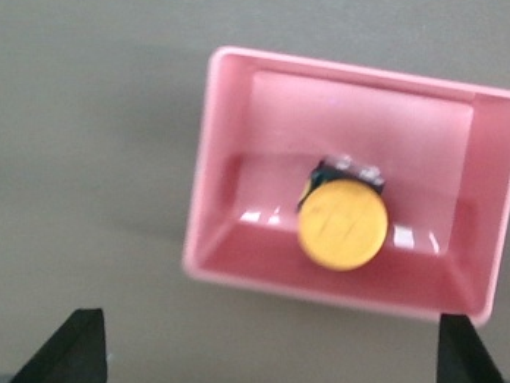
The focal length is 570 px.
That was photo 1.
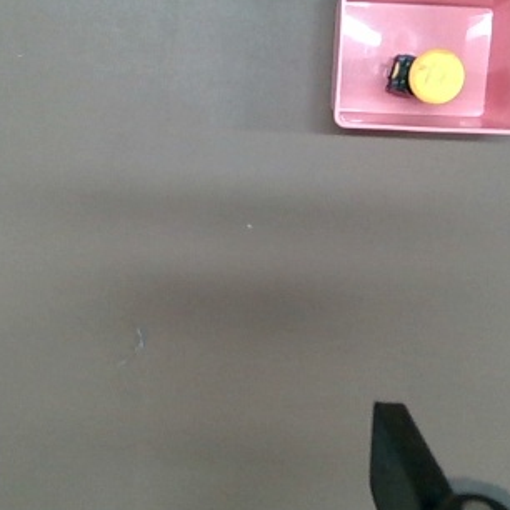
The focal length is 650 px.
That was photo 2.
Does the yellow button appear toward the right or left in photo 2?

right

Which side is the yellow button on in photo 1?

right

